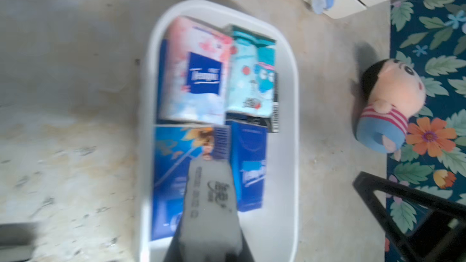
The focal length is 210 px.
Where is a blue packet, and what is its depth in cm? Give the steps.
Position in the image: (248, 147)
Opposite edges: (246, 123), (254, 208)
Span in pixels = √((254 - 246)² + (208 - 123)²) = 85 px
Actual span ≈ 7.1 cm
Distance from the camera = focal length · actual span / span in pixels = 210 · 7.1 / 85 = 17.5 cm
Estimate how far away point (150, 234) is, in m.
0.139
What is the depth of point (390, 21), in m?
0.606
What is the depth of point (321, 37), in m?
0.383
